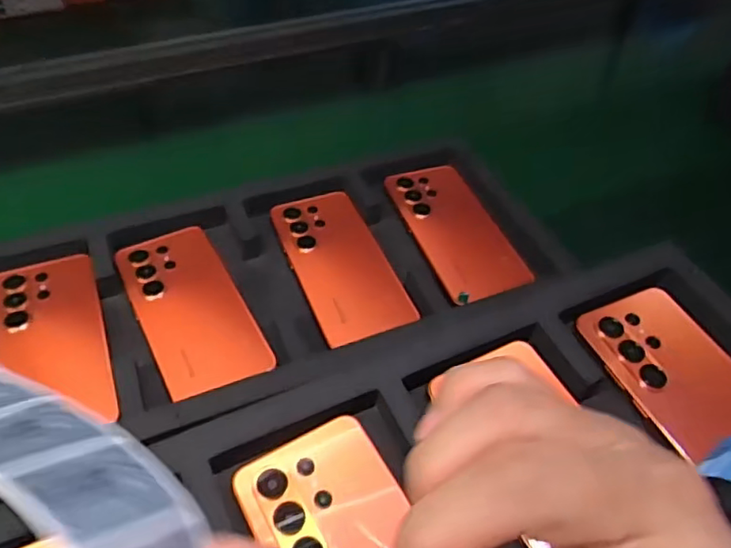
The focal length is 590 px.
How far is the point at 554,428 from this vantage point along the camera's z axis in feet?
0.459

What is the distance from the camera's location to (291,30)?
2.970ft

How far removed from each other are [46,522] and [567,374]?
11.70 inches

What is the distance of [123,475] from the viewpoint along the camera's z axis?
179mm

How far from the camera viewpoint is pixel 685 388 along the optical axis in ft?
1.499

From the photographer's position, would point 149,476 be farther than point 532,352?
No

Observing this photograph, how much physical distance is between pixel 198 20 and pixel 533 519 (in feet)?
6.008

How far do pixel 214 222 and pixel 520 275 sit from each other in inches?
10.61

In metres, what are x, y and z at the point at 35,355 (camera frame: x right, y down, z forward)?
(-0.238, 0.059, 0.428)

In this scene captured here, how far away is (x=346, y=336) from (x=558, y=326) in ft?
0.515

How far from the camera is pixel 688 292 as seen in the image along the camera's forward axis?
41.2 cm

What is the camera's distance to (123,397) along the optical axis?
1.327 feet

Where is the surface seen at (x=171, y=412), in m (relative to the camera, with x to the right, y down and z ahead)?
(-0.129, 0.092, 0.393)

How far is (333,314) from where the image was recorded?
468mm

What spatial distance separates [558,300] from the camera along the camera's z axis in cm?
38.3

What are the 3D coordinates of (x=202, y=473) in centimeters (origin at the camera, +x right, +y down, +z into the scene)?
(-8.4, 10.3, 30.5)

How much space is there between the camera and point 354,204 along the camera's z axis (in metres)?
0.545

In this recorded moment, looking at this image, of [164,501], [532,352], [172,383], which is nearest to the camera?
[164,501]

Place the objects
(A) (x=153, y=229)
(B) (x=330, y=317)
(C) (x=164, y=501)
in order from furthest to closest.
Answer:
(A) (x=153, y=229), (B) (x=330, y=317), (C) (x=164, y=501)

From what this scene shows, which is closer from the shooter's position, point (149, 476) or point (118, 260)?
point (149, 476)

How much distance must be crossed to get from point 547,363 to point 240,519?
20.5 centimetres

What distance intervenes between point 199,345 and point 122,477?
0.269 m

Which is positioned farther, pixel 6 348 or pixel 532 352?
pixel 6 348
